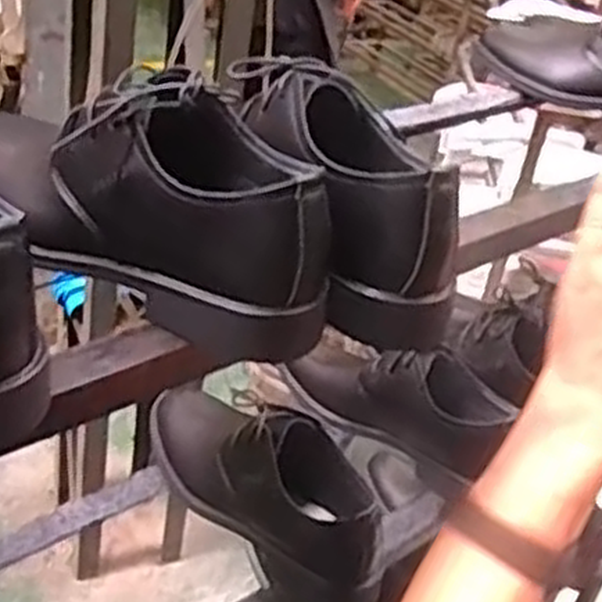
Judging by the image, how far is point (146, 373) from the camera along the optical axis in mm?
462

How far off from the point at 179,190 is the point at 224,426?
14.19 inches

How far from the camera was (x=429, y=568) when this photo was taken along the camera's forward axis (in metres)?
0.572

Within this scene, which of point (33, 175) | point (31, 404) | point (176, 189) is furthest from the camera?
point (33, 175)

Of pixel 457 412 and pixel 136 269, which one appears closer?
pixel 136 269

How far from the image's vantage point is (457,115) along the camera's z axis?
2.773 feet

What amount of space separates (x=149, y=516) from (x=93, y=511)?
4.604ft

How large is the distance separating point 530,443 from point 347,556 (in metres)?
0.192

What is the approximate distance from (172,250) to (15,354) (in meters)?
0.113

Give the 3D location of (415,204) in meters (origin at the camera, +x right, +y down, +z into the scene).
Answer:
(0.056, -0.047, 0.463)

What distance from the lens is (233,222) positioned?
448mm

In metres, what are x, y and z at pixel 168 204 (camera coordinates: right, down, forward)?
(-0.066, -0.047, 0.454)

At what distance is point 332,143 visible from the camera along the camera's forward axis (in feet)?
1.668

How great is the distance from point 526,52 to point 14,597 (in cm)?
161.5

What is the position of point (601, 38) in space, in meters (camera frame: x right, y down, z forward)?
(0.276, -0.243, 0.880)

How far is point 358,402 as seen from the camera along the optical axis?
889mm

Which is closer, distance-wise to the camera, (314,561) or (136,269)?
(136,269)

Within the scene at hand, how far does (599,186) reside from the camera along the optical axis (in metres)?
0.590

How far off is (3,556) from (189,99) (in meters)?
0.435

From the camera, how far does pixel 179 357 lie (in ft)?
1.547

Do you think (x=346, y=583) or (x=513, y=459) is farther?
(x=346, y=583)

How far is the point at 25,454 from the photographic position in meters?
2.224

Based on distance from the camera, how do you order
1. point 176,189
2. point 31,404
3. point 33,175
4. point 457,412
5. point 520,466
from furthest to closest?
point 457,412 → point 520,466 → point 33,175 → point 176,189 → point 31,404
